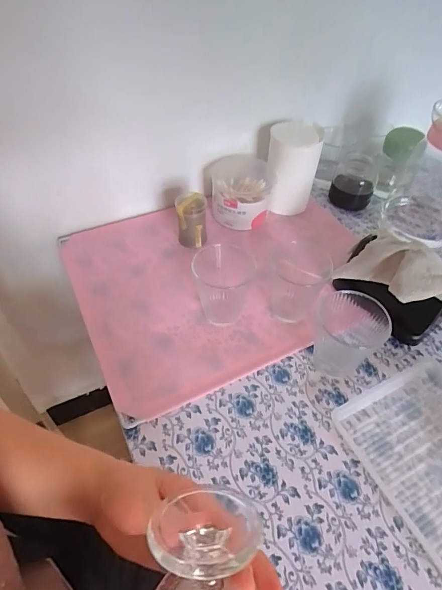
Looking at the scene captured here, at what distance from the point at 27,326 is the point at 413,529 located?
0.694 m

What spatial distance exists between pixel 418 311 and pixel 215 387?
27.7 cm

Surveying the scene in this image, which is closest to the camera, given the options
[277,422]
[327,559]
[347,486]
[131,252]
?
[327,559]

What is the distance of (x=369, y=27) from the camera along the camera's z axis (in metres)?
0.595

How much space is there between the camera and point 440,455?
0.389m

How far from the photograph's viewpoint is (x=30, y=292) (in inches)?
26.68

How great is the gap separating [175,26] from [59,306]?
0.576m

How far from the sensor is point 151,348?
0.455m

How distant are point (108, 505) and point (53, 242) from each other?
17.26 inches

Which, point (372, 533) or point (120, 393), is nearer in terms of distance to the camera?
point (372, 533)

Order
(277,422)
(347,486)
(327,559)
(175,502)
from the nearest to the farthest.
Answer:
(175,502), (327,559), (347,486), (277,422)

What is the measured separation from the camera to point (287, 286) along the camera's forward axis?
20.23 inches

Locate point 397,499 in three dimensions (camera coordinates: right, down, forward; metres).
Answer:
(0.171, 0.198, 0.359)

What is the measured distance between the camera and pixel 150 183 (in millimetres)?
597

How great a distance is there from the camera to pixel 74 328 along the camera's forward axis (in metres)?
0.764

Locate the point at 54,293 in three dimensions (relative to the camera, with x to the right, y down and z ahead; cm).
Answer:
(-31.3, -0.3, 69.4)

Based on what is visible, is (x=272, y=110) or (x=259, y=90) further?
(x=272, y=110)

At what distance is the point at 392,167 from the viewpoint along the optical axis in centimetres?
71.1

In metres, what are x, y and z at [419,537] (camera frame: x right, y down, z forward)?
(0.182, 0.222, 0.338)

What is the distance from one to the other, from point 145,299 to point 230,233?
19.8cm

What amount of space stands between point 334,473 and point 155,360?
23.1 centimetres

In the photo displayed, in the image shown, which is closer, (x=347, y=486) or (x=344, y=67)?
(x=347, y=486)

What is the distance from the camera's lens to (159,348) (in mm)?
457
